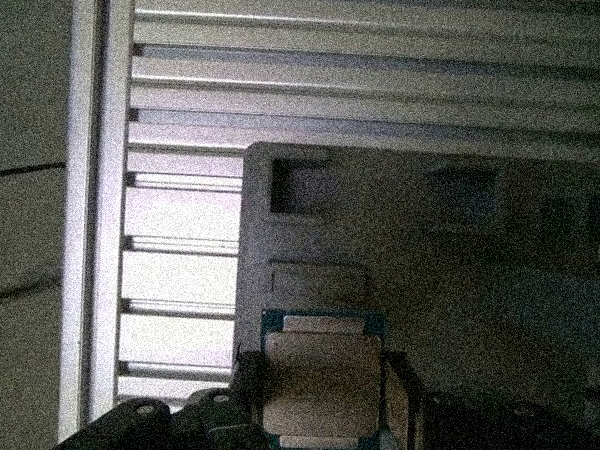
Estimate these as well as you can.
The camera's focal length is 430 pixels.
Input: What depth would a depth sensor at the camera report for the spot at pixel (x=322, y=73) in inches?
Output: About 10.5 inches.
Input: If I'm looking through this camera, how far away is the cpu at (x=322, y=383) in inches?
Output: About 6.1 inches.
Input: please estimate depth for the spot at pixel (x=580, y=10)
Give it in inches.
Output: About 10.6 inches.
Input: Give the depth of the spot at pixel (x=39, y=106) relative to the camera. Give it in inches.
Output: About 43.3 inches.
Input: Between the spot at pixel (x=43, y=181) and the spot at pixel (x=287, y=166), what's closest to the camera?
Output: The spot at pixel (x=287, y=166).
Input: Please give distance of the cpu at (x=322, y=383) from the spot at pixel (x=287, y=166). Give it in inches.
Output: About 5.4 inches.
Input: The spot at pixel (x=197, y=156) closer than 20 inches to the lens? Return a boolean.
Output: True
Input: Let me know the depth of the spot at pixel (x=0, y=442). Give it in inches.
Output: About 43.6 inches.
